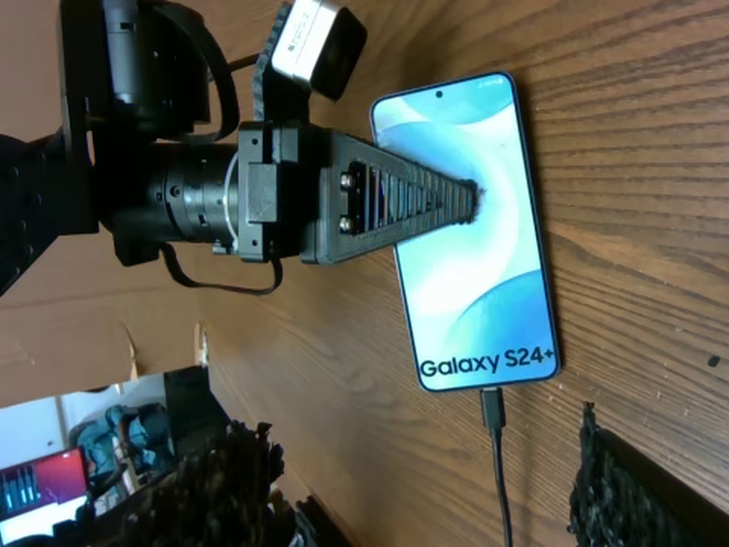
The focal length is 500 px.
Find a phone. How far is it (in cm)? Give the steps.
Position in the image: (448, 123)
Edge pixels: (439, 84), (493, 384)
Span in pixels = sqrt((493 - 439)^2 + (384 - 84)^2) = 305 px
Real span ≈ 15.6 cm
Depth = focal length * real span / span in pixels = 500 * 15.6 / 305 = 25.6 cm
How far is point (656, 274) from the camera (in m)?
0.21
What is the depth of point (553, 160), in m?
0.24
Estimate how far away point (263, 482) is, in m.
0.09
